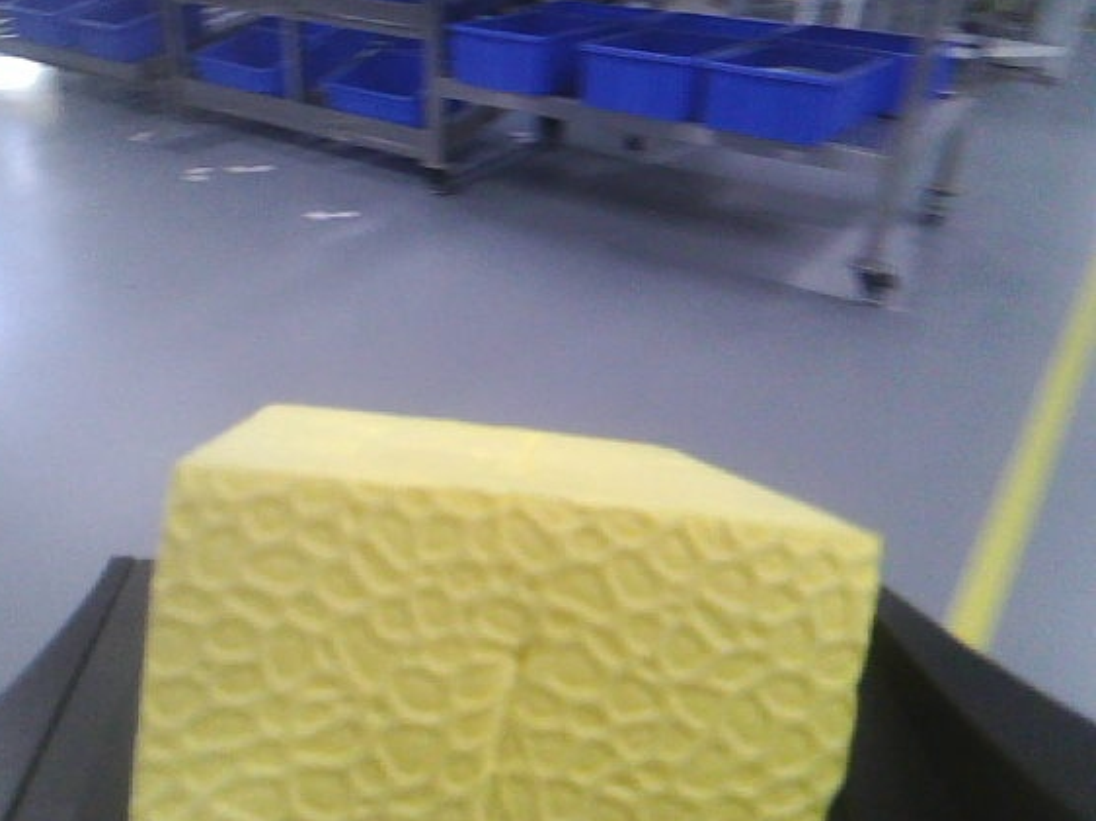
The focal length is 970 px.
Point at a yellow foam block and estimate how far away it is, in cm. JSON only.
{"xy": [435, 640], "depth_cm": 7.3}
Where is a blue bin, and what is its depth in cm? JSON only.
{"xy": [798, 94], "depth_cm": 227.9}
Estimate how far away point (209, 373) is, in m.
2.210
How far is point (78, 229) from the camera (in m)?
2.917
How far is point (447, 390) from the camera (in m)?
2.142
